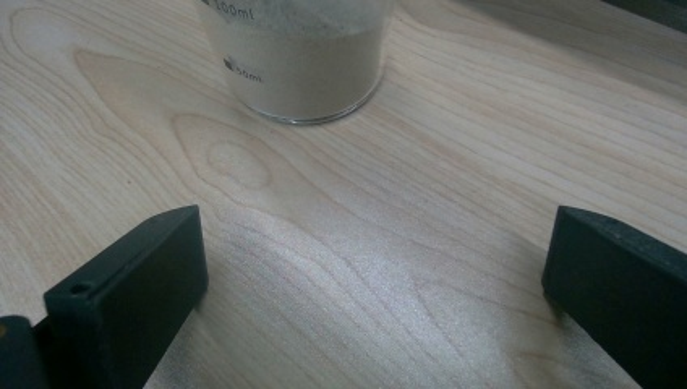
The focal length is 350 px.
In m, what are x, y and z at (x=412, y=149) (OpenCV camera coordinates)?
(0.020, -0.013, 0.100)

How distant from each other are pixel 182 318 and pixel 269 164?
48 millimetres

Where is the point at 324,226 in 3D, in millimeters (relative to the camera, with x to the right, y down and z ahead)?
(-5, 8, 89)

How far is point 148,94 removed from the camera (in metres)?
0.112

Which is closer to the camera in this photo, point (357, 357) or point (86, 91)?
point (357, 357)

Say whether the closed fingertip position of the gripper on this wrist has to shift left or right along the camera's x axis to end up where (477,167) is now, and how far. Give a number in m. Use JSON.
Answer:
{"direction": "right", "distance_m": 0.028}

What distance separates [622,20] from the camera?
0.124 metres

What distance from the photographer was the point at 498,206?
91mm

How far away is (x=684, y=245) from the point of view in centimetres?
8.5

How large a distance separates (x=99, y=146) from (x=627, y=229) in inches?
5.13

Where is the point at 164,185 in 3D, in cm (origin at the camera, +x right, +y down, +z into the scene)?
(-4.9, -0.2, 9.6)

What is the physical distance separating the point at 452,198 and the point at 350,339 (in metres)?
0.044

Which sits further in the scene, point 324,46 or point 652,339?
point 324,46

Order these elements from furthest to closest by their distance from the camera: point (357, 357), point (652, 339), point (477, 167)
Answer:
point (477, 167) → point (357, 357) → point (652, 339)

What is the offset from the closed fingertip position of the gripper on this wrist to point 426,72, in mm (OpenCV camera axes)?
(18, -46, 2)

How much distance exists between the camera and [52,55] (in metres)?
0.122

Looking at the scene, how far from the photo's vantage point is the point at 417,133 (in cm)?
10.3

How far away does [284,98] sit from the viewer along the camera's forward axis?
0.095m

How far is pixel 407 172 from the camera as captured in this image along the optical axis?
3.79 inches

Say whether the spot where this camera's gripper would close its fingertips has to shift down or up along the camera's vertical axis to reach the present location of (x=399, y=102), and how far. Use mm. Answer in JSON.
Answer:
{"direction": "up", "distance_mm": 35}

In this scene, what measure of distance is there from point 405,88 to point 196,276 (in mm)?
81

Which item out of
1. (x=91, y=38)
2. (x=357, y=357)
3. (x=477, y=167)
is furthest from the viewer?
(x=91, y=38)

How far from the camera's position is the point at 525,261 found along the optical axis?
0.084 m

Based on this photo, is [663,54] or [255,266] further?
[663,54]

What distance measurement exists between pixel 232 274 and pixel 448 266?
2.02 inches

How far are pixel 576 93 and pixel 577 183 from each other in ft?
0.110

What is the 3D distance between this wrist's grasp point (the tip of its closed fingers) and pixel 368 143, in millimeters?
24
